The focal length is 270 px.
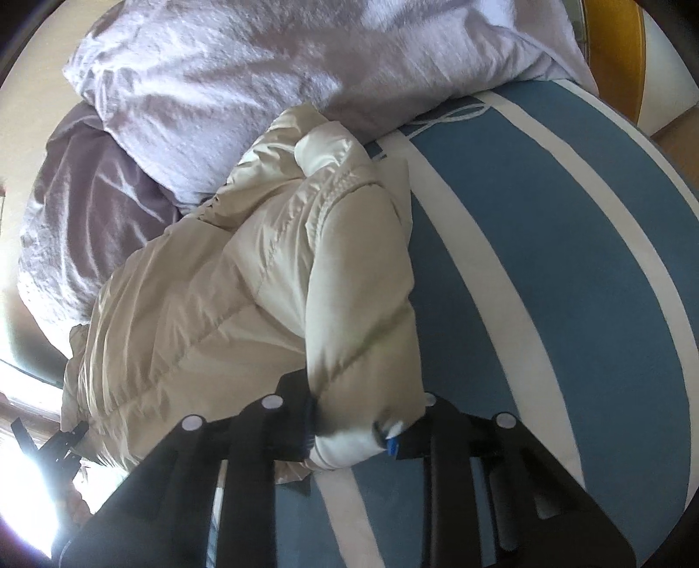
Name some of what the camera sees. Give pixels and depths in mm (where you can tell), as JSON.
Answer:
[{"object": "bedspread", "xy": [546, 262], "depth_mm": 139}, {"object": "darker purple pillow", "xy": [88, 197]}]

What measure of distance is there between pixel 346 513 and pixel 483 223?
0.751 ft

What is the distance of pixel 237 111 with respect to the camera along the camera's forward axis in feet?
0.605

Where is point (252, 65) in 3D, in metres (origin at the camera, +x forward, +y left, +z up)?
(0.156, 0.079, 0.180)

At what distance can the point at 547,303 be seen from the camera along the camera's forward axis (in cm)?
13.2

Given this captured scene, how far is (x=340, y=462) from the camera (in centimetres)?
8.5

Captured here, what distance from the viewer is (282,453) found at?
2.49 inches

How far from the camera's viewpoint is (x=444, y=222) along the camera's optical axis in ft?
0.603

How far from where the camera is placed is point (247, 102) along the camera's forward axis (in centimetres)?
17.9

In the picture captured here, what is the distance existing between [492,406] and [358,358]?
0.102 m

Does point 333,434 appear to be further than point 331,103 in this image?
No

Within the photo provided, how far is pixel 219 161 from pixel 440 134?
0.711 ft

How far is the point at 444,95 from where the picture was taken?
0.679 ft

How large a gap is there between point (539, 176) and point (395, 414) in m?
0.205

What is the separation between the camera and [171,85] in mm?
155

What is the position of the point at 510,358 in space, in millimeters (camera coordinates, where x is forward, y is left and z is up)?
(132, -95, -44)

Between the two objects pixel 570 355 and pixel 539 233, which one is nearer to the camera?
pixel 570 355

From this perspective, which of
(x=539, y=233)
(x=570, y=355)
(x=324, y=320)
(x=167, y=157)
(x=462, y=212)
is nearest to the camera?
(x=324, y=320)
